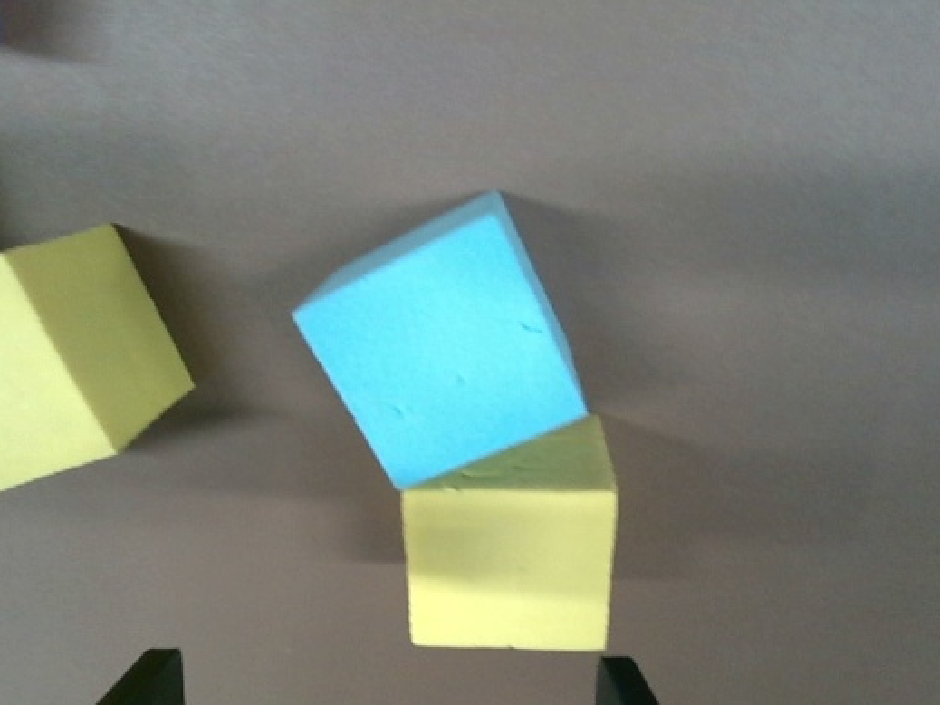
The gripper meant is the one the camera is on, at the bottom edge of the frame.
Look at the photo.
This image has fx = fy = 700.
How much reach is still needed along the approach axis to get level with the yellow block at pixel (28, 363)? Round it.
4 cm

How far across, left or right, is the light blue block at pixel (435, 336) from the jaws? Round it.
Right by 1 cm

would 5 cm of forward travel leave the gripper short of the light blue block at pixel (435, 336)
No

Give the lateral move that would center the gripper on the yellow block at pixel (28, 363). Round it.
Left by 11 cm

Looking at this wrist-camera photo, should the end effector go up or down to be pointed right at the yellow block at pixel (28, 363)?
Up

